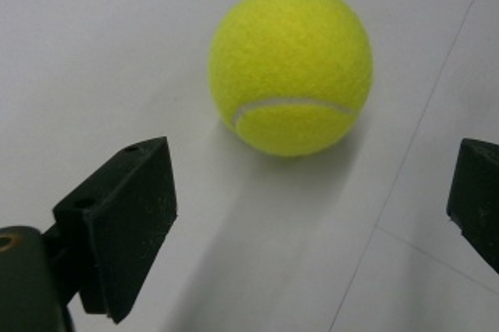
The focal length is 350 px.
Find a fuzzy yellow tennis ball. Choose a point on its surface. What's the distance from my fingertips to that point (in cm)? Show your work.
Where the fingertips would meet: pixel (305, 172), depth ≈ 10.8 cm
Fuzzy yellow tennis ball: pixel (291, 63), depth ≈ 11.5 cm
Forward = object depth - fingertip depth = 11.5 - 10.8 = 0.7 cm
Right of the fingertips ≈ -0.4 cm
Down from the fingertips ≈ -3.6 cm
Total distance = sqrt(forward^2 + right^2 + down^2) = sqrt(0.7^2 + (-0.4)^2 + (-3.6)^2) = 3.7 cm
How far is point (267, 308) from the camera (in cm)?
13.6
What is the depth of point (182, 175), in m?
0.154
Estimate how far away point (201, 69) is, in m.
0.181
